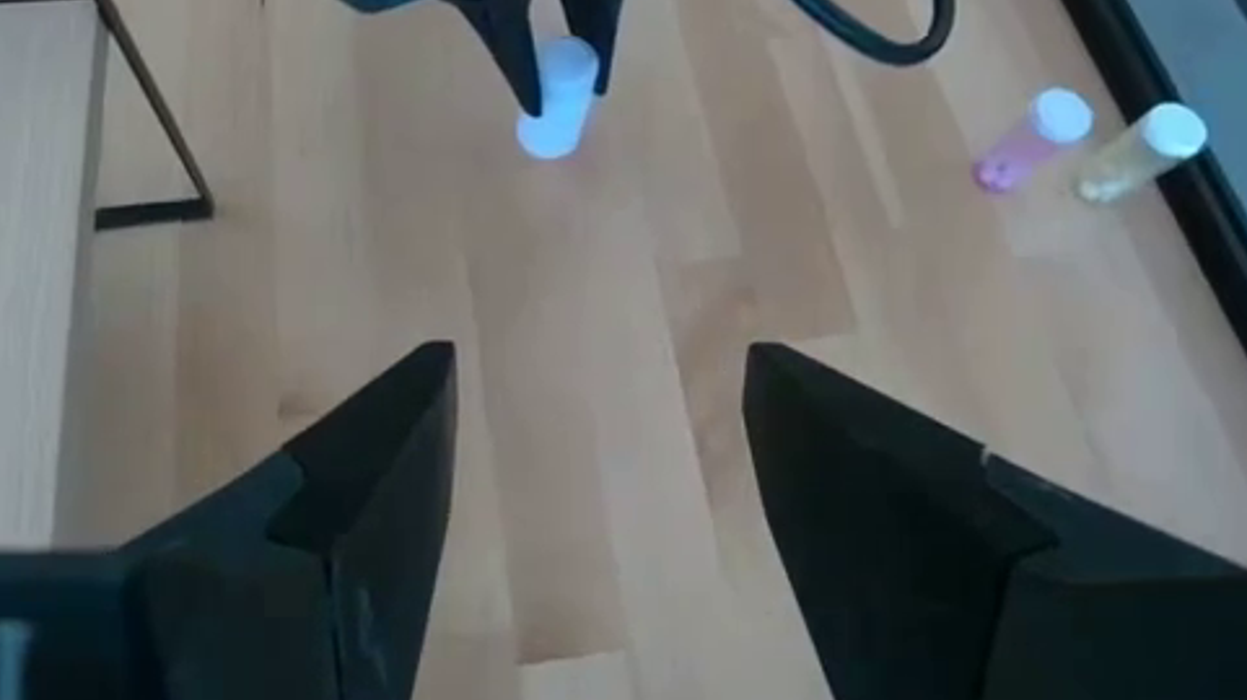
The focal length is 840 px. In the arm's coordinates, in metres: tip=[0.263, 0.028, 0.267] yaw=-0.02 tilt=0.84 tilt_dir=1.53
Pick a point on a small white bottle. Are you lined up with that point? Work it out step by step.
Small white bottle: at (1162, 141)
Spot straight below the gripper: (513, 593)
Gap right in the image ≈ 0.312 m
Gap up in the image ≈ 0.199 m
Image right, in the arm's axes = (cos(yaw), sin(yaw)) = (cos(-0.02), sin(-0.02)) = (1.000, -0.020)
Image up, in the arm's axes = (-sin(yaw), cos(yaw)) = (0.020, 1.000)
Move = gap right × image right + gap up × image up = 0.312 × (1.000, -0.020) + 0.199 × (0.020, 1.000) = (0.316, 0.193) m
Goal = tip + move = (0.263, 0.028) + (0.316, 0.193) = (0.579, 0.221) m
Distance to move = √(0.316² + 0.193²) = 0.370 m
Lined up (within 0.02 m)? 0.370 ≥ 0.02, so no
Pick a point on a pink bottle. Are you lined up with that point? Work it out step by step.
Pink bottle: at (1059, 123)
Spot straight below the gripper: (513, 593)
Gap right in the image ≈ 0.260 m
Gap up in the image ≈ 0.206 m
Image right, in the arm's axes = (cos(yaw), sin(yaw)) = (cos(-0.02), sin(-0.02)) = (1.000, -0.020)
Image up, in the arm's axes = (-sin(yaw), cos(yaw)) = (0.020, 1.000)
Move = gap right × image right + gap up × image up = 0.260 × (1.000, -0.020) + 0.206 × (0.020, 1.000) = (0.264, 0.201) m
Goal = tip + move = (0.263, 0.028) + (0.264, 0.201) = (0.527, 0.229) m
Distance to move = √(0.264² + 0.201²) = 0.332 m
Lined up (within 0.02 m)? 0.332 ≥ 0.02, so no
